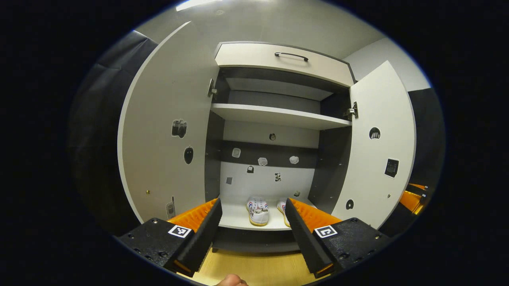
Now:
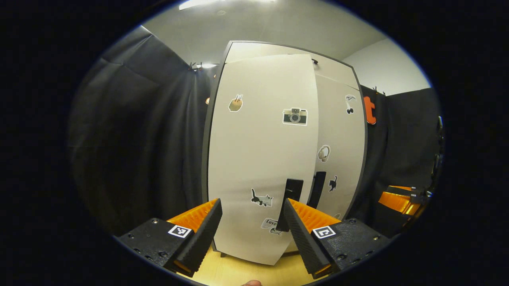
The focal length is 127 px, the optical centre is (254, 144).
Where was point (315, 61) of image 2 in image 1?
[305, 58]
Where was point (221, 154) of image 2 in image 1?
moved
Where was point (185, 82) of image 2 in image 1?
hidden
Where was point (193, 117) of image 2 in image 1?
hidden
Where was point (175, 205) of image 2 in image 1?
hidden
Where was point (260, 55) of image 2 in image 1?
[248, 55]
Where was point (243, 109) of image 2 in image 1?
moved
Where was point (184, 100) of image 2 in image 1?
hidden
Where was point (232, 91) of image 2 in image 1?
moved
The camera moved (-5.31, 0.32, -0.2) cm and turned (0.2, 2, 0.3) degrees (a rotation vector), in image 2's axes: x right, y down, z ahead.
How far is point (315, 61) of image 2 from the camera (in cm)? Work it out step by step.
Match in image 1: (305, 58)
Lens distortion: too large to triangulate
Estimated depth ≈ 31.8 cm
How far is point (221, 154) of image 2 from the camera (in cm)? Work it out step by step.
Match in image 1: it moved, so can't triangulate
Estimated depth ≈ 27.9 cm
